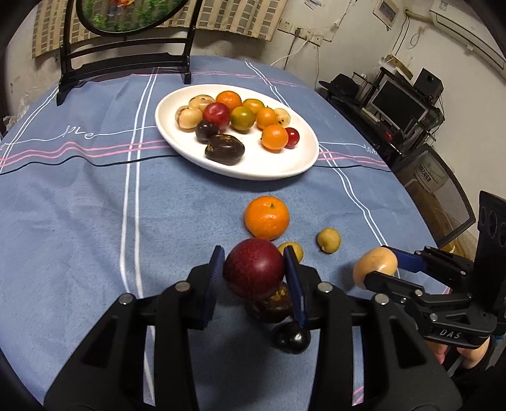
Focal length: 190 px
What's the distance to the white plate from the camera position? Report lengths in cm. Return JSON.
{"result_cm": 25.9}

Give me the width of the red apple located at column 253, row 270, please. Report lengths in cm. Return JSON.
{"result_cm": 3.5}

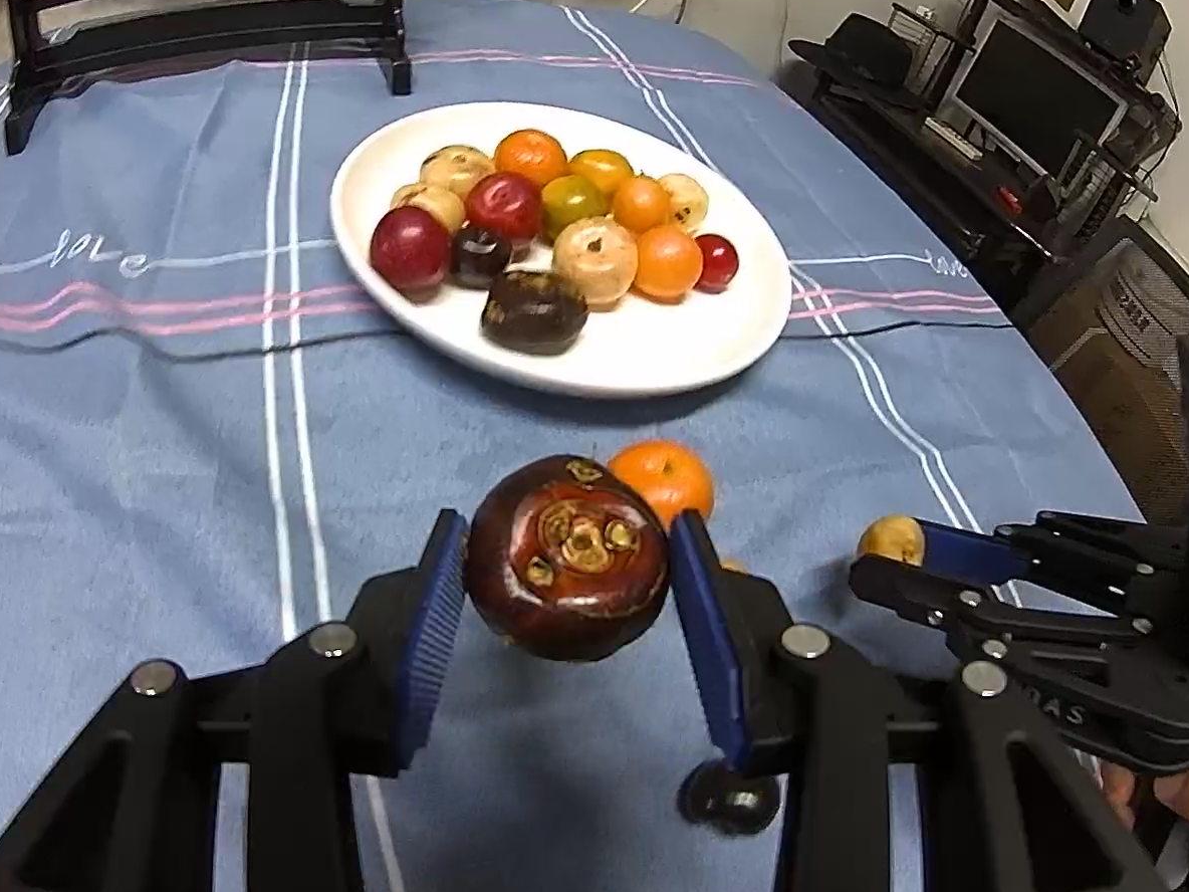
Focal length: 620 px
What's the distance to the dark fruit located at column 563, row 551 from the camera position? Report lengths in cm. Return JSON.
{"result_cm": 10.9}

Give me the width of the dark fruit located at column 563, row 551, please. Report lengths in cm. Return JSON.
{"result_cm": 4.0}

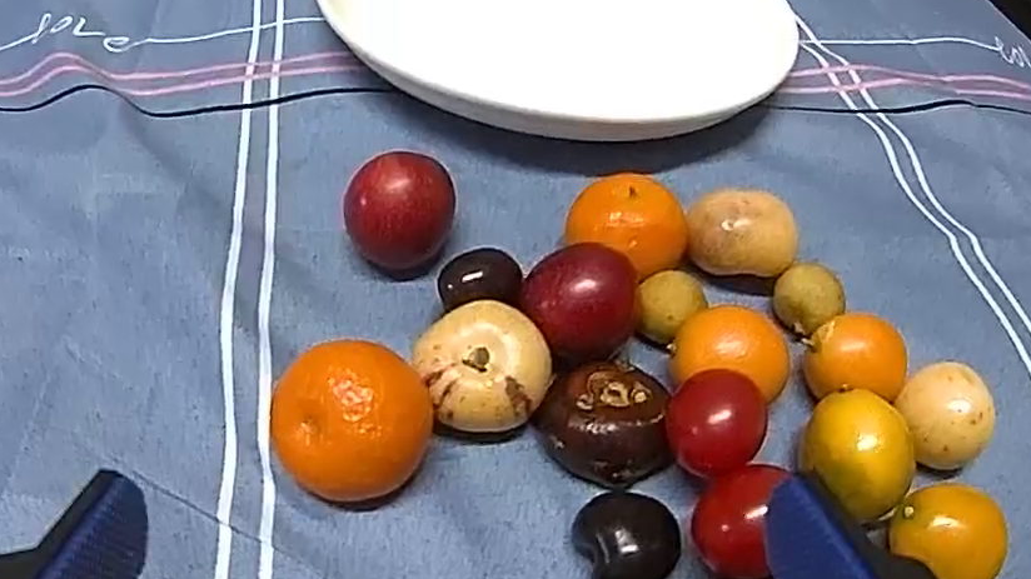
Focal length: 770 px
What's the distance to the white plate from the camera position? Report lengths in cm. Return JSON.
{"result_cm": 40.8}

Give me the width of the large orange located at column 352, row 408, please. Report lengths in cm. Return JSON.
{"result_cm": 4.5}

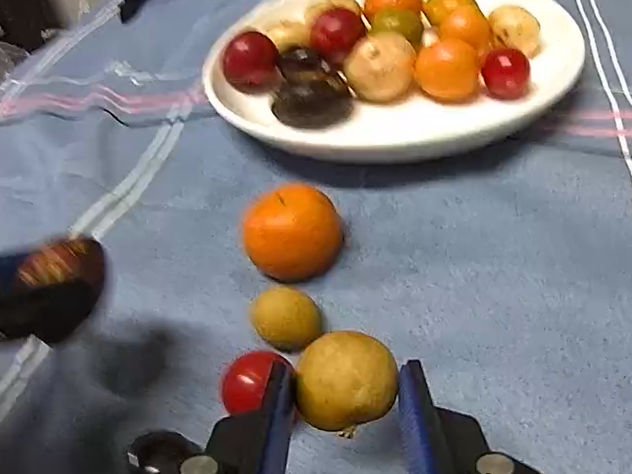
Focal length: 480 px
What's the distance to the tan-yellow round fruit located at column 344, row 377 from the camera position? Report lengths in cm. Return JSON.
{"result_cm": 11.3}

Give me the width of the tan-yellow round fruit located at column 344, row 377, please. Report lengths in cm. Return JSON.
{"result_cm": 2.5}

